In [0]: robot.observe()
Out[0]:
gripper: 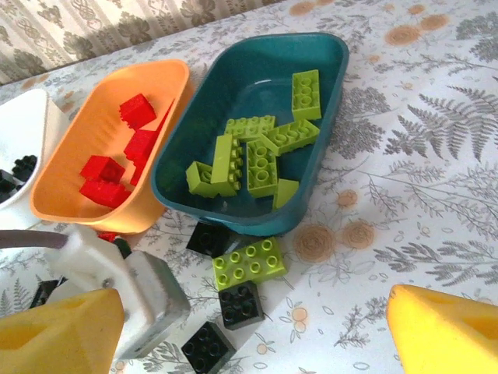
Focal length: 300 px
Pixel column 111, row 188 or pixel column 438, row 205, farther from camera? The farther one is pixel column 111, row 188.
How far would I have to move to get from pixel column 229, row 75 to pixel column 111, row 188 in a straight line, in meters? ~0.203m
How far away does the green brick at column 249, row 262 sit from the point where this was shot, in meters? Depth: 0.278m.
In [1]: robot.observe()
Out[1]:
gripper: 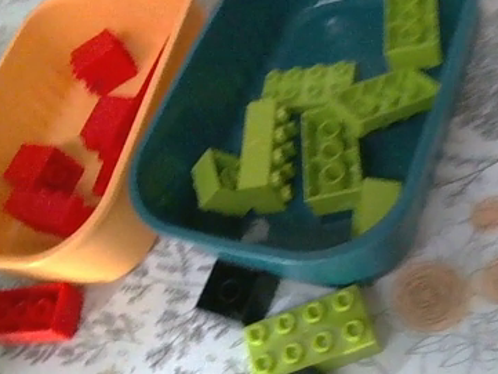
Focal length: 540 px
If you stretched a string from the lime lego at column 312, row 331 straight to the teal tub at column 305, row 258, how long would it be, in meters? 0.051m or so.
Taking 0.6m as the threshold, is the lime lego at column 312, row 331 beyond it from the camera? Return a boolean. False
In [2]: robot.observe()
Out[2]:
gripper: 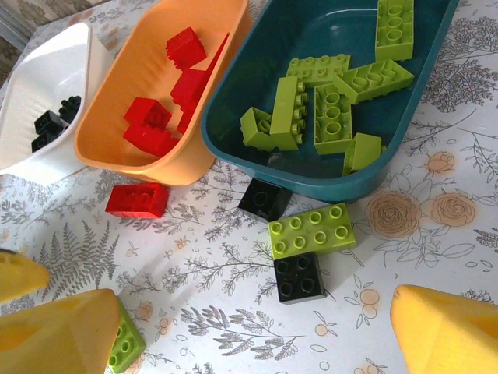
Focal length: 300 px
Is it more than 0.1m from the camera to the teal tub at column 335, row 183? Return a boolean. True
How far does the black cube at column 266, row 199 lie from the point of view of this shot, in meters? 0.258m or so.
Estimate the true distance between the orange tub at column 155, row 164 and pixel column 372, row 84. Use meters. About 0.199m.
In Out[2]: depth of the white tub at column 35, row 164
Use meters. Close to 0.366m.
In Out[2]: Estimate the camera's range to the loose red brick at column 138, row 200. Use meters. I'd say 0.318m.
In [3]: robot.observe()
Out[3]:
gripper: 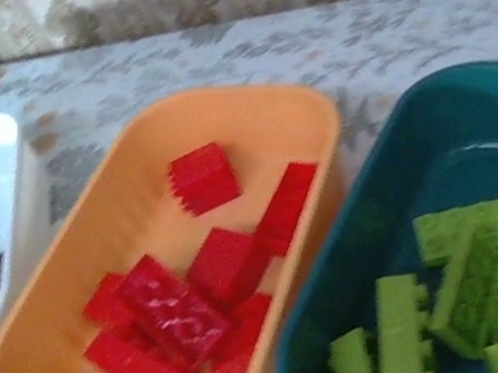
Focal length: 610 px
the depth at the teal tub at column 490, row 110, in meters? I'd estimate 0.372m.
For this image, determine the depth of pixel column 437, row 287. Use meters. 0.344m, roughly.
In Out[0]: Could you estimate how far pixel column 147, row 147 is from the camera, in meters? Maybe 0.386m.
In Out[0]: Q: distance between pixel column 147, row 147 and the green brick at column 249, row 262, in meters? I get 0.206m.
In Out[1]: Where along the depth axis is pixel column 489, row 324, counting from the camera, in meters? Looks like 0.247m.
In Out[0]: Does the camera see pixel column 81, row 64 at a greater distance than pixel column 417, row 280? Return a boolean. True
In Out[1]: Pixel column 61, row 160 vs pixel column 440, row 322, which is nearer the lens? Pixel column 440, row 322 is closest.
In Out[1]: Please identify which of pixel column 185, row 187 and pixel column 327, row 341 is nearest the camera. The nearer one is pixel column 327, row 341.
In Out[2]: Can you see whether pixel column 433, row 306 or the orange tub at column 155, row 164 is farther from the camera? The orange tub at column 155, row 164 is further away.
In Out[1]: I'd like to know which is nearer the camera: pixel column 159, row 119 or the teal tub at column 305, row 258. The teal tub at column 305, row 258.
